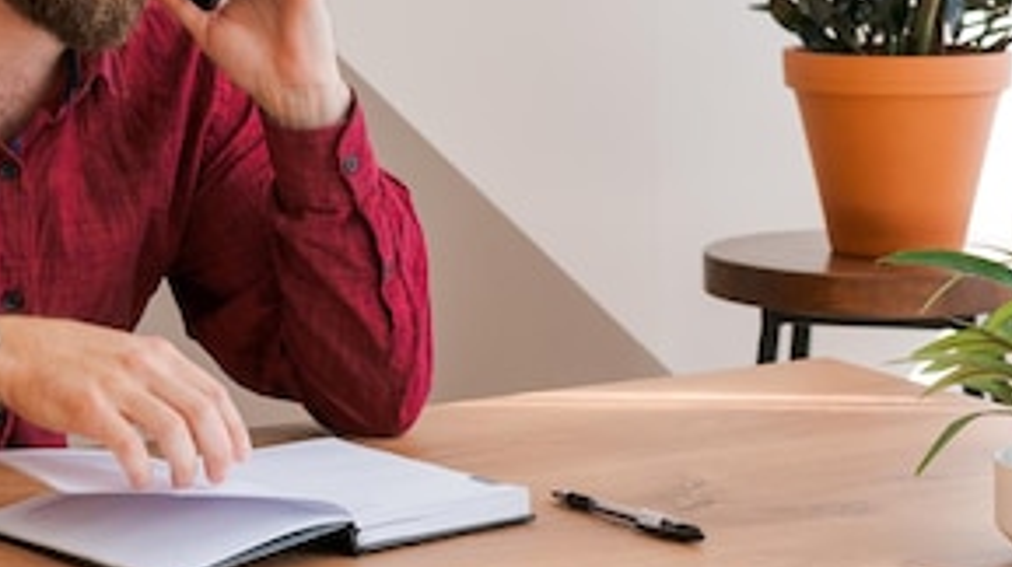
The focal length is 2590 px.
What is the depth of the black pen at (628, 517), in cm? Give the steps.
Edge pixels: (553, 498), (705, 539)
Real span across the line of sight ≈ 11.1 cm
Apparent span = √((705 - 553)² + (539 - 498)²) = 157 px
Depth = focal length × real span / apparent span = 2590 × 11.1 / 157 = 183.1 cm
